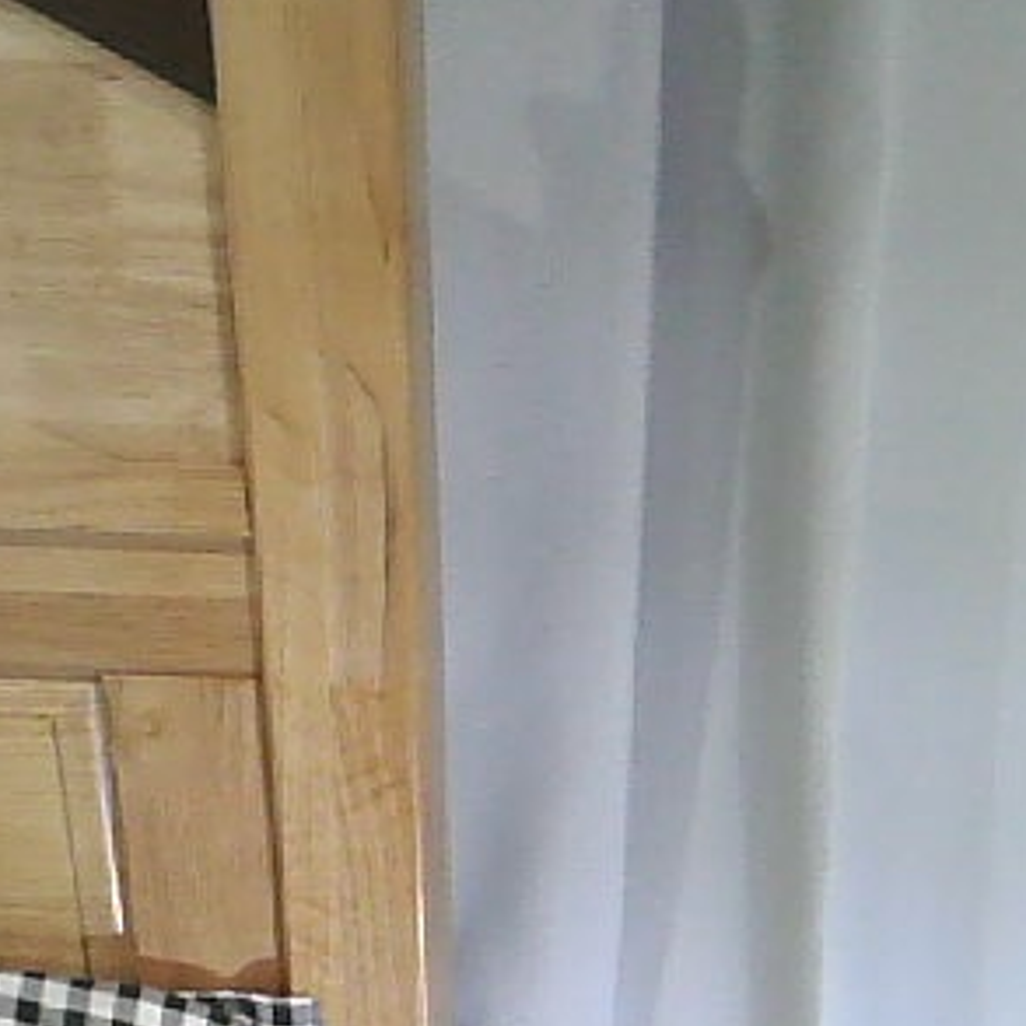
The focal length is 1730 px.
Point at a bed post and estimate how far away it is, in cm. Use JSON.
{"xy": [316, 54], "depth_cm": 58.9}
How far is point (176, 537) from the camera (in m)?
0.67
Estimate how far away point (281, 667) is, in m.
0.68
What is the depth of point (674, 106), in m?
0.74
